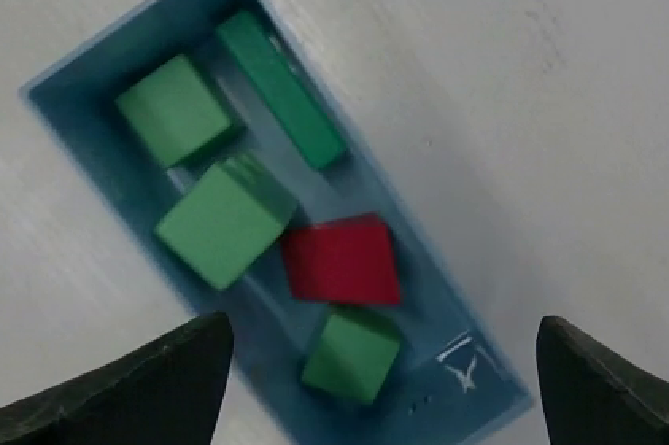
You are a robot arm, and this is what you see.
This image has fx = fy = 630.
Mirror this picture across its vertical midline: is the plain green cube at pixel (177, 116) now right or left of centre?
[A] right [B] left
-> [A] right
In the camera image, is it false that the plain green cube at pixel (177, 116) isn't on the red block at pixel (339, 261)'s left?
[A] yes [B] no
-> [A] yes
